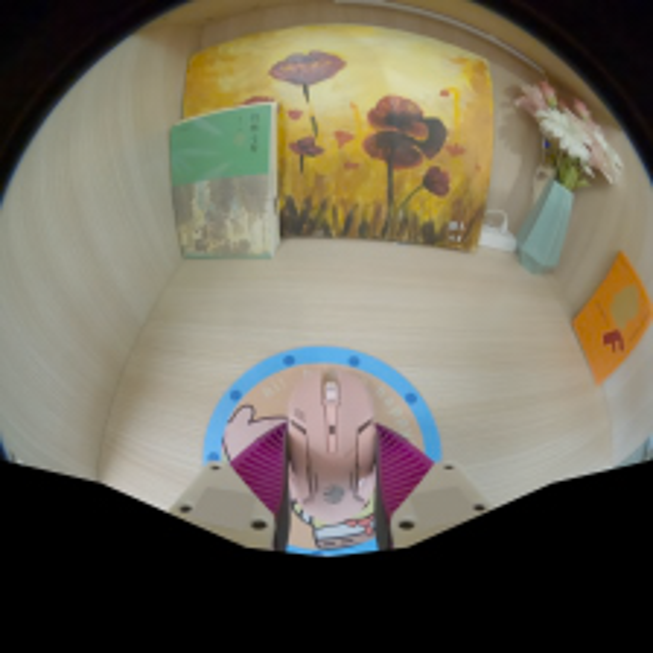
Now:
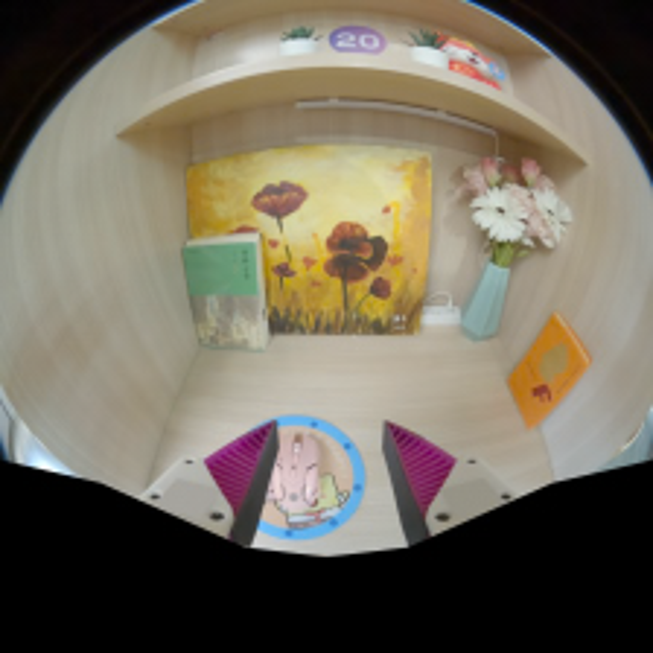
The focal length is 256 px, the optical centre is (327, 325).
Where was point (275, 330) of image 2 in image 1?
[288, 232]
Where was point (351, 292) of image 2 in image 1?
[398, 181]
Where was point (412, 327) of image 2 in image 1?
[469, 242]
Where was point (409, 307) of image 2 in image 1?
[469, 213]
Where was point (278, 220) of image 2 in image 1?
[304, 88]
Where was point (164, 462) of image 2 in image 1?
[119, 426]
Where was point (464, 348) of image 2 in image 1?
[526, 277]
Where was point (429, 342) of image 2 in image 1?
[489, 263]
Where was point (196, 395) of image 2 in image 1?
[170, 321]
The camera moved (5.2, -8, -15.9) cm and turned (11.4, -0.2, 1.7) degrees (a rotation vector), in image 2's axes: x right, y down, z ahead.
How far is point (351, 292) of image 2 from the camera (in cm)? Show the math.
Same point in image 1: (398, 181)
Lens distortion: too large to triangulate
Depth ≈ 51.6 cm
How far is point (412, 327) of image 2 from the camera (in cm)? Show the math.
Same point in image 1: (469, 242)
Lens distortion: too large to triangulate
Depth ≈ 54.7 cm
